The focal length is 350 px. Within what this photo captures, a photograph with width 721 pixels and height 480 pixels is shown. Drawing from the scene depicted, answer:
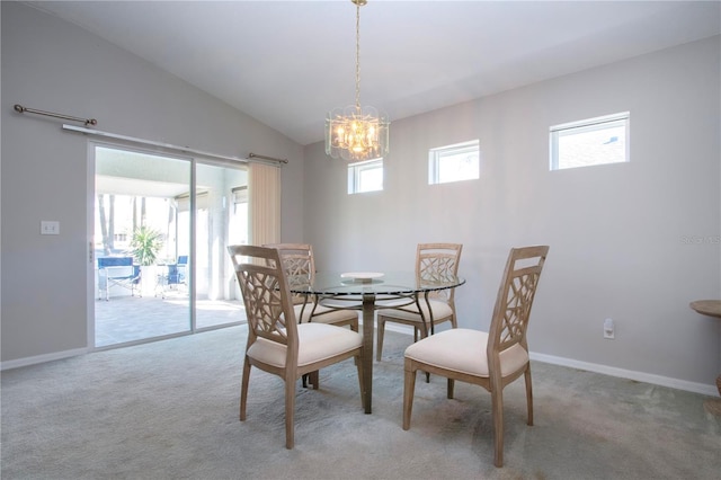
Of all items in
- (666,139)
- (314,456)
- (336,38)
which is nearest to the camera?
(314,456)

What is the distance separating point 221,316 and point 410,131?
3.17m

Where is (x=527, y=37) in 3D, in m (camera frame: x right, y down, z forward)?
(1.22, -1.48, 2.57)

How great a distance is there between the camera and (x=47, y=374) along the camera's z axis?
272 centimetres

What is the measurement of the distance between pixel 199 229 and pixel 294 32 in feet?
7.98

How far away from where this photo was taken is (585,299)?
282 centimetres

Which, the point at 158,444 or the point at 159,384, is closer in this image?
the point at 158,444

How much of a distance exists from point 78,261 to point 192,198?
1.24 meters

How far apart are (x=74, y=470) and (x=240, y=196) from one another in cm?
339

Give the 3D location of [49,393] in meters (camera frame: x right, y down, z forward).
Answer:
(-2.10, 1.03, 2.37)

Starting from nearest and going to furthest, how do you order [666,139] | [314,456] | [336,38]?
1. [314,456]
2. [666,139]
3. [336,38]

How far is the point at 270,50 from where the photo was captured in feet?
10.5

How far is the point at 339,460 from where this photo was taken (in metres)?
1.65

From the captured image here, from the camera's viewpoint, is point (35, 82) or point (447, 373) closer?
point (447, 373)

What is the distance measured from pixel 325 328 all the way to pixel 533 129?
2.46 metres

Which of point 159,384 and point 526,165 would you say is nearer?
point 159,384

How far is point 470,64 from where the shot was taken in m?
2.96

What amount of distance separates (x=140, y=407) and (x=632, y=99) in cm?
399

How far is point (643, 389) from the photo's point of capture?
2.41 metres

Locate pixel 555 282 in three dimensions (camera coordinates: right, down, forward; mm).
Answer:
(1643, 355, 2963)

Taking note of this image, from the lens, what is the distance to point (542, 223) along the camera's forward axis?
3016 mm

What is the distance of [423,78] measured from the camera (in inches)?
128

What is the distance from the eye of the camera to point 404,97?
3598 mm
